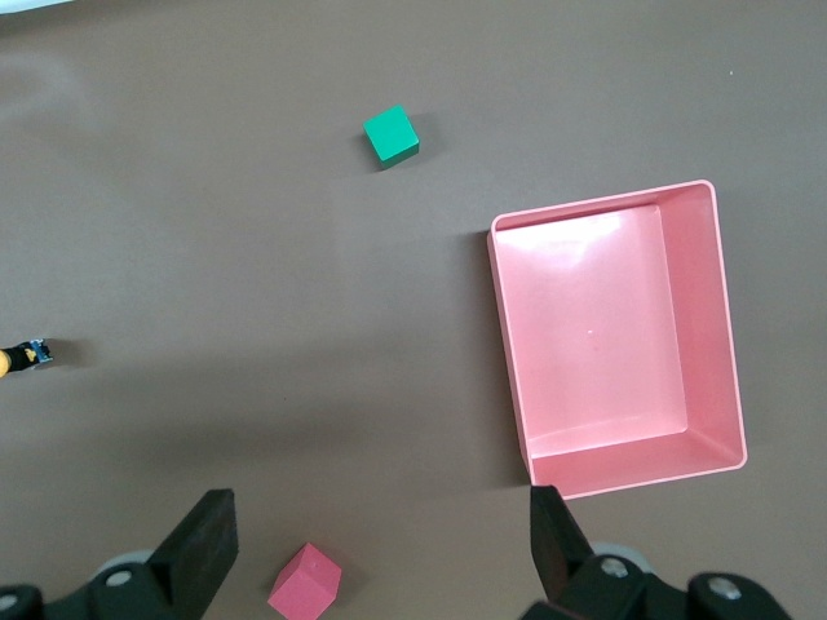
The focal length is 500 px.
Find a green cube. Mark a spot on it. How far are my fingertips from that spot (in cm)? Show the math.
Where the fingertips would meet: at (383, 494), depth ≈ 16.4 cm
Green cube: at (392, 134), depth ≈ 56.7 cm
Forward = object depth - fingertip depth = 56.7 - 16.4 = 40.3 cm
Right of the fingertips ≈ -1.7 cm
Down from the fingertips ≈ -26.1 cm
Distance = √(forward² + right² + down²) = √(40.3² + (-1.7)² + (-26.1)²) = 48.0 cm
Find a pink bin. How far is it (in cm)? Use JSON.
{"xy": [610, 284], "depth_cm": 62.6}
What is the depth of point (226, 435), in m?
0.645
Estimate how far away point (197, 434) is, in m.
0.645
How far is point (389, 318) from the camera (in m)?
0.632
